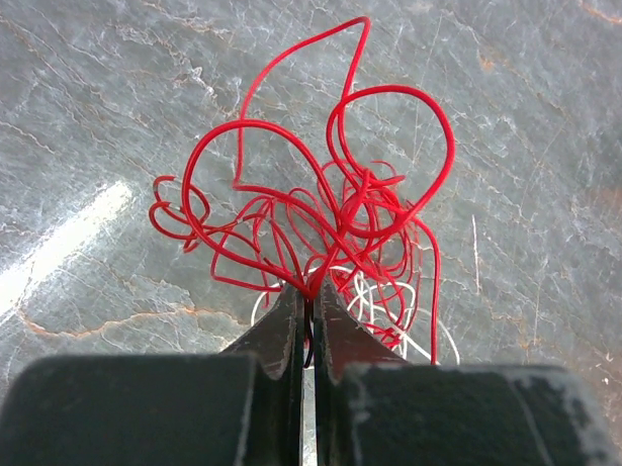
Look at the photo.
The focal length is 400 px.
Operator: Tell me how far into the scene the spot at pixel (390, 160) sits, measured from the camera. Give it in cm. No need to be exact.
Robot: 30 cm
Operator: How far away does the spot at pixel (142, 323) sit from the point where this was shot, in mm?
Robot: 236 mm
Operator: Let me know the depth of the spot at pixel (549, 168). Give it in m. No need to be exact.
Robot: 0.37 m
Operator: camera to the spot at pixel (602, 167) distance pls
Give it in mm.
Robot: 405 mm
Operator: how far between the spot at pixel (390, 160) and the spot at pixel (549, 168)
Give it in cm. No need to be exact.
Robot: 18 cm
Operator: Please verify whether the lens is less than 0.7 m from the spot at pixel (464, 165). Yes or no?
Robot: yes
